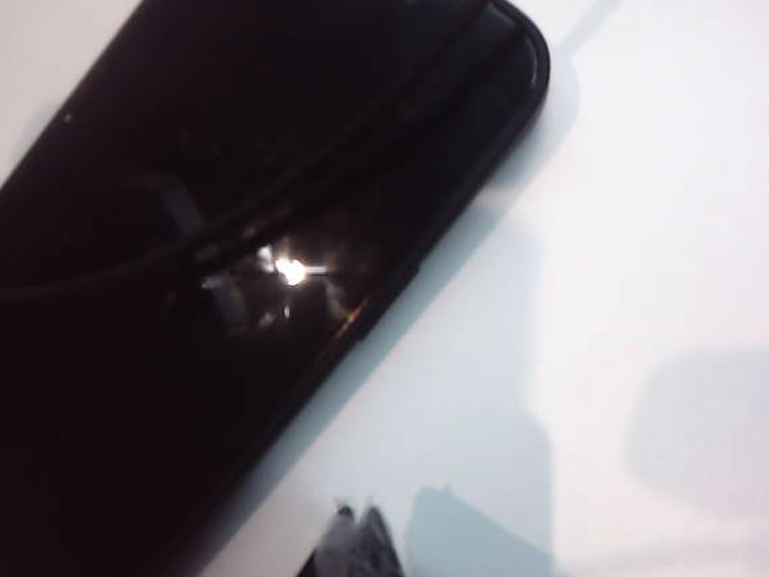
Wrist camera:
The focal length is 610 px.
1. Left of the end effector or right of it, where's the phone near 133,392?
I'd say left.
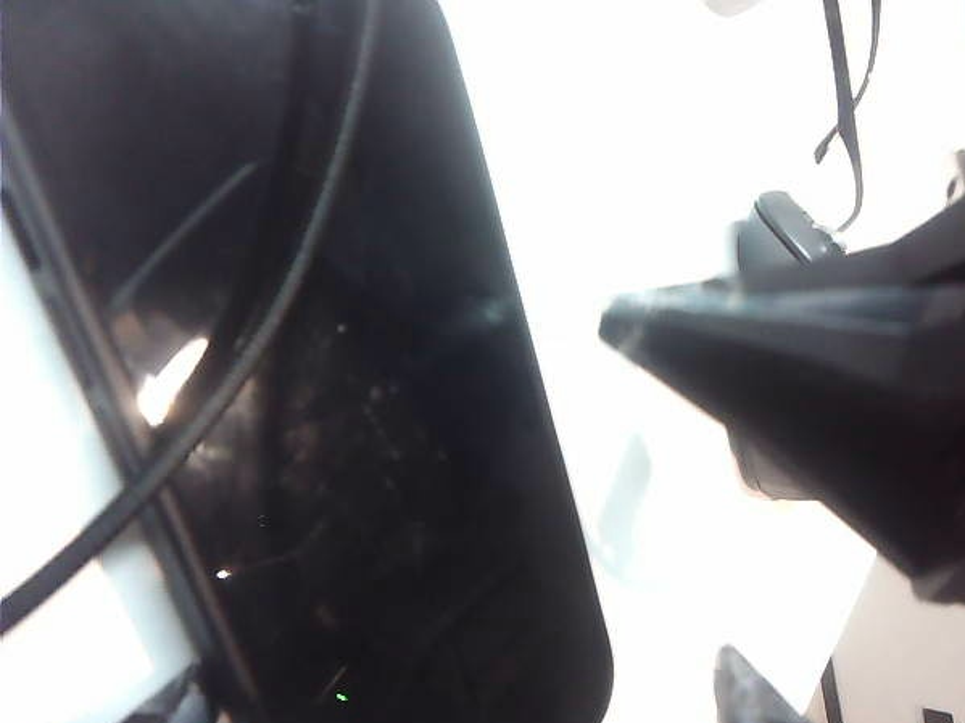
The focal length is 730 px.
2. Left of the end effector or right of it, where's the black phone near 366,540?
I'd say left.
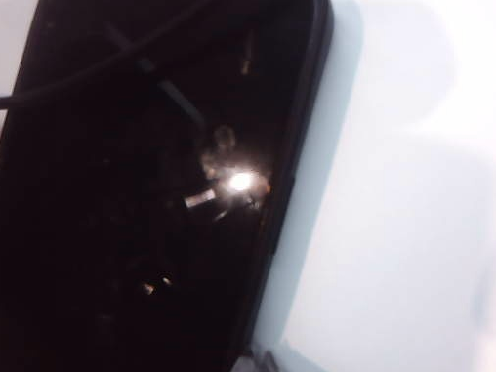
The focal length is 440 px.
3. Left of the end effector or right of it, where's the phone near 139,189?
I'd say left.
